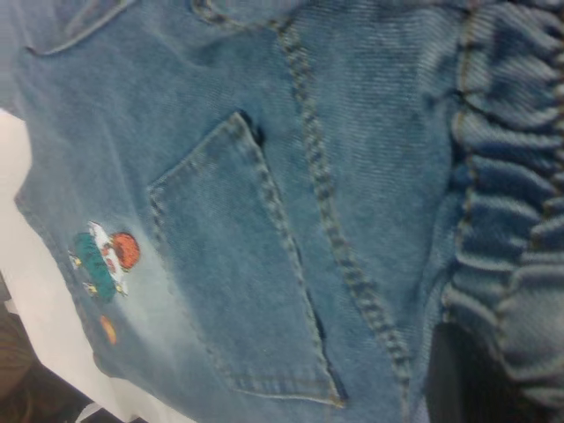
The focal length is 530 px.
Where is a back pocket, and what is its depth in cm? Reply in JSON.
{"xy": [226, 242], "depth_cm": 26.5}
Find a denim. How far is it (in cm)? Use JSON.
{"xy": [261, 166], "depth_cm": 22.2}
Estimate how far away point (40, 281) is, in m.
0.638
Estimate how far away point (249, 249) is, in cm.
25.0
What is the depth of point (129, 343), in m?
0.440
